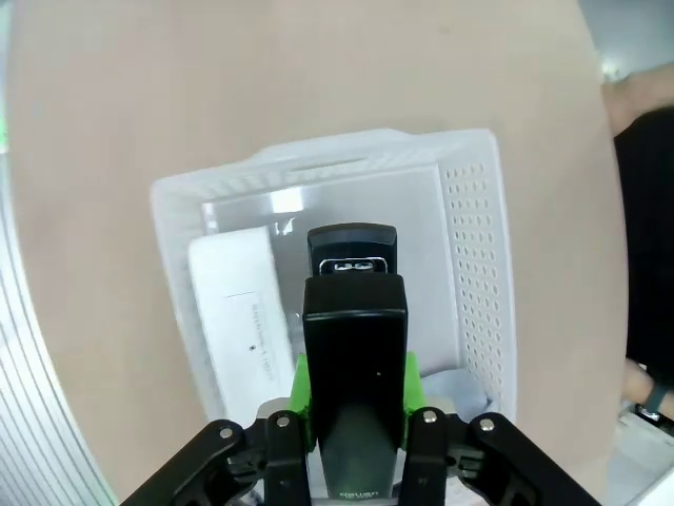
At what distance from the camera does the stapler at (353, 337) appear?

4.2 inches.

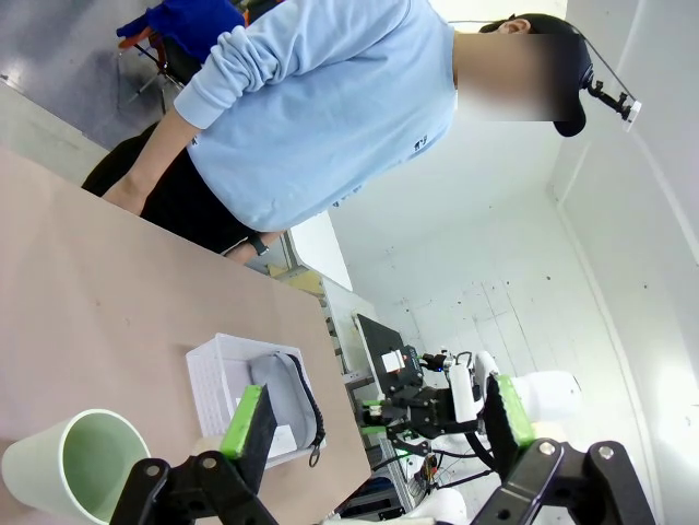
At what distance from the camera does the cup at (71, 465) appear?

10.9 inches.

